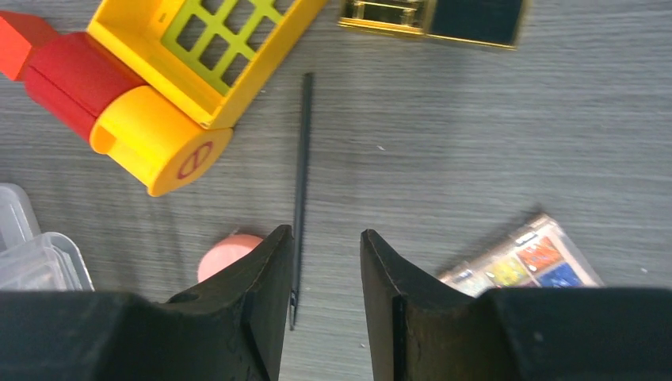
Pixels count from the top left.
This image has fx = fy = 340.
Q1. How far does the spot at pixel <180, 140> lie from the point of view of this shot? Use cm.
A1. Approx. 14.0 centimeters.

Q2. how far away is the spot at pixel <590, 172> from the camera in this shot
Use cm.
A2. Approx. 16.9 centimeters.

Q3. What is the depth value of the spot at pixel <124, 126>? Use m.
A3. Approx. 0.135 meters.

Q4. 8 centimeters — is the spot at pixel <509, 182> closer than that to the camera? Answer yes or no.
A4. No.

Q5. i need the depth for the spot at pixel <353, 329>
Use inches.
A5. Approx. 8.8 inches.

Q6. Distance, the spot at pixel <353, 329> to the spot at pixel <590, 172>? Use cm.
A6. Approx. 16.1 centimeters.

